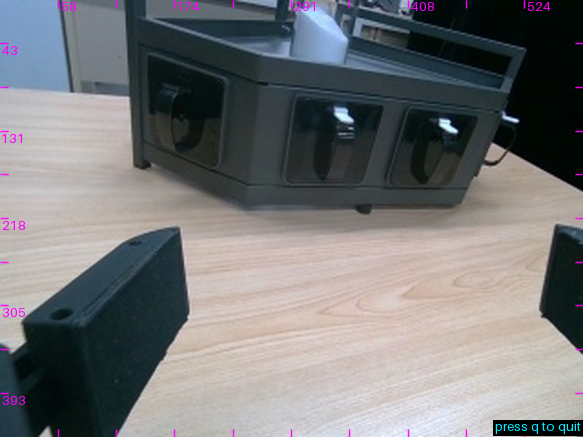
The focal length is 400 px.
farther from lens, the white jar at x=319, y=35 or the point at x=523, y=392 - The white jar at x=319, y=35.
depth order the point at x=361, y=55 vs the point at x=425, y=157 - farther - The point at x=361, y=55.
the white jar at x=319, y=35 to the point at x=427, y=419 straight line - 14.6 in.
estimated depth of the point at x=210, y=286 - 11.3 in.
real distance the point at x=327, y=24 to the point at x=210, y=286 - 12.0 in.
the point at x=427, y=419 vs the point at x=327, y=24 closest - The point at x=427, y=419.
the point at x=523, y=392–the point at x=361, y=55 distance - 17.7 in.
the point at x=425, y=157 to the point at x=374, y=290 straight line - 6.3 in.
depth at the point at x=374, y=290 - 12.2 in.
